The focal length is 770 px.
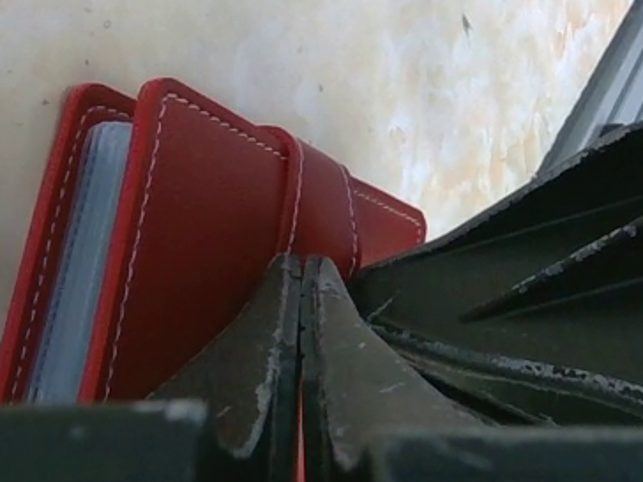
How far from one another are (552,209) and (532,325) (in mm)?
28

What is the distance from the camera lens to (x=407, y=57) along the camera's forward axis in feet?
0.759

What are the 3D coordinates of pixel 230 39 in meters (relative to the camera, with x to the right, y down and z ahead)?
(-0.020, -0.045, 0.166)

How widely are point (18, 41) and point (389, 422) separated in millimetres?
91

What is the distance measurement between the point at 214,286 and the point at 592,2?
328mm

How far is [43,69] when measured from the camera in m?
0.128

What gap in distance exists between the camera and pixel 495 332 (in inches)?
5.42

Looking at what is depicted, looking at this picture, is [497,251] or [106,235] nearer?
[106,235]

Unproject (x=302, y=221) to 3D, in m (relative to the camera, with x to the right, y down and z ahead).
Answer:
(-0.004, -0.004, 0.151)

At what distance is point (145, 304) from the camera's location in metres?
0.116

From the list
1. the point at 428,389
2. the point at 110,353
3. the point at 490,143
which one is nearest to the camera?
the point at 428,389

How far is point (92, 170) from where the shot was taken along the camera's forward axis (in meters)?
0.131

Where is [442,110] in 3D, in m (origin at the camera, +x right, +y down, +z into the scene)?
(0.040, -0.044, 0.254)

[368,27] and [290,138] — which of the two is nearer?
[290,138]

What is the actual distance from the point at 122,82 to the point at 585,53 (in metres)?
0.299

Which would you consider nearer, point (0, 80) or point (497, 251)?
point (0, 80)

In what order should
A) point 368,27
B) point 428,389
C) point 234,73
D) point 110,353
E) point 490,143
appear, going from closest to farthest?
point 428,389 → point 110,353 → point 234,73 → point 368,27 → point 490,143

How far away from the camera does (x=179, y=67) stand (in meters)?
0.154

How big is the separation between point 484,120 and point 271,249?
0.539ft

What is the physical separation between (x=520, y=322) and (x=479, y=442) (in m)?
0.108

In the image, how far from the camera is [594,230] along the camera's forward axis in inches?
5.79

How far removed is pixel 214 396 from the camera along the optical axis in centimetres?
8.2

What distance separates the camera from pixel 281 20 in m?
0.180
